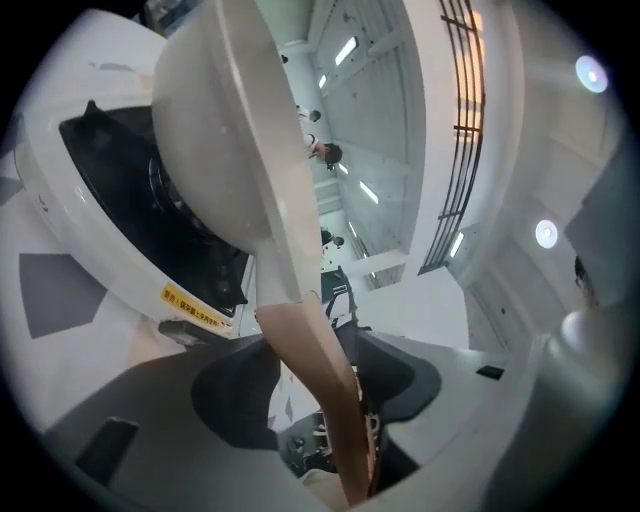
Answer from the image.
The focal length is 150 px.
1. Please identify which of the spot at (x=407, y=139) and the spot at (x=406, y=267) is nearest the camera.
[1] the spot at (x=407, y=139)
[2] the spot at (x=406, y=267)
[1] the spot at (x=407, y=139)
2. What is the depth value of the spot at (x=421, y=324)?
[1] 5.61 metres
[2] 3.87 metres
[3] 2.66 metres
[3] 2.66 metres
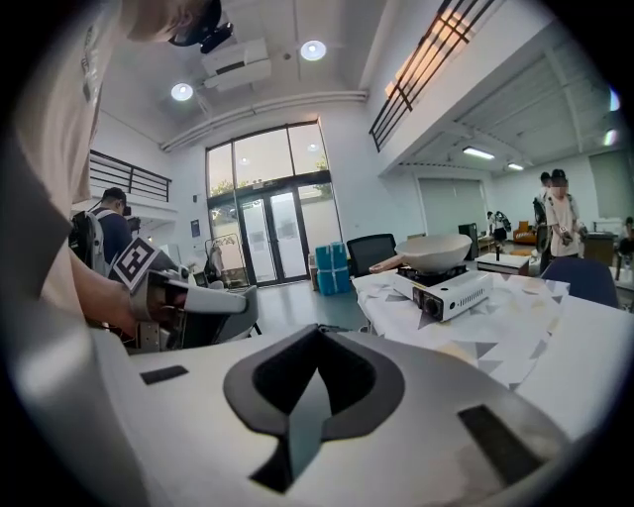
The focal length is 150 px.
3. Please identify which of the pan at (x=436, y=253) and the stove at (x=450, y=292) is nearest the camera.
[1] the pan
[2] the stove
[2] the stove
4. What is the depth value of the spot at (x=191, y=253)?
[1] 2.07 metres
[2] 3.58 metres
[3] 6.21 metres
[4] 10.75 metres
[2] 3.58 metres
